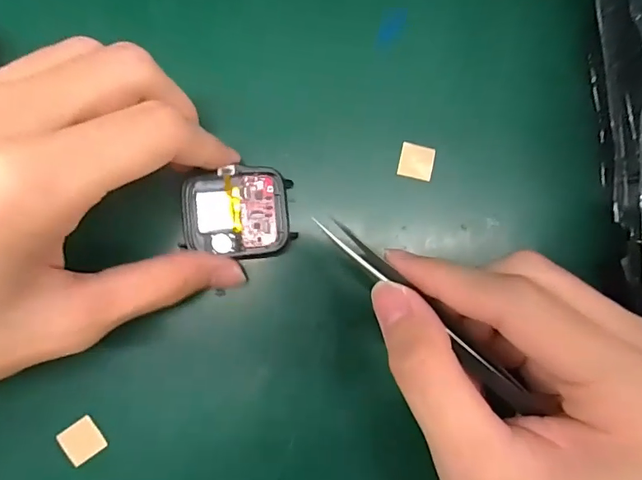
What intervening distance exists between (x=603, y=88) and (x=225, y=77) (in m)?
0.177

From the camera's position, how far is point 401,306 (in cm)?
16.1

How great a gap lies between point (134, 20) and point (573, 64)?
0.208 meters

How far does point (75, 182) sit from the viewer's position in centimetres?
12.4

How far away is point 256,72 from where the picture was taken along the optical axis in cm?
23.2

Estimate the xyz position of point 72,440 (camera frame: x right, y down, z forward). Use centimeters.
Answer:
(-10.2, 8.2, 18.9)

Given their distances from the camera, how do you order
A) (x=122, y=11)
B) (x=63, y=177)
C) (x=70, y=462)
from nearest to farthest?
(x=63, y=177)
(x=70, y=462)
(x=122, y=11)

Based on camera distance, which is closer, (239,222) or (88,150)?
(88,150)

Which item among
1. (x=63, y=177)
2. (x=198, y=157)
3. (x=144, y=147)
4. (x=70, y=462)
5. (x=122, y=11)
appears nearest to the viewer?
(x=63, y=177)

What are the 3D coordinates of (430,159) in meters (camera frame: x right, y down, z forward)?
(0.050, -0.037, 0.210)

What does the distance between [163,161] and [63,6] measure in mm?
117

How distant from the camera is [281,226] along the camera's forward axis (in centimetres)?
19.6

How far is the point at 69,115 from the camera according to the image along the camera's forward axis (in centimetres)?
13.4

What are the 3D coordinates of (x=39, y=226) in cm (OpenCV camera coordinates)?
(-7.4, -0.4, 12.2)

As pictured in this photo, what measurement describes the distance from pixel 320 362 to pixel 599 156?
16.1 cm

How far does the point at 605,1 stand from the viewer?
0.665 ft

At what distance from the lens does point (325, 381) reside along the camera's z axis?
21.2cm

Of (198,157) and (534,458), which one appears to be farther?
(198,157)

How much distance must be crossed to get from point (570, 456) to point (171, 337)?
15.4cm

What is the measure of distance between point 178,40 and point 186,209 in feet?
0.286

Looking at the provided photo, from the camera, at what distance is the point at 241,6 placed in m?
0.224

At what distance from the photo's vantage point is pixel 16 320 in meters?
0.134

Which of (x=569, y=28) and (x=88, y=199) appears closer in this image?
(x=88, y=199)
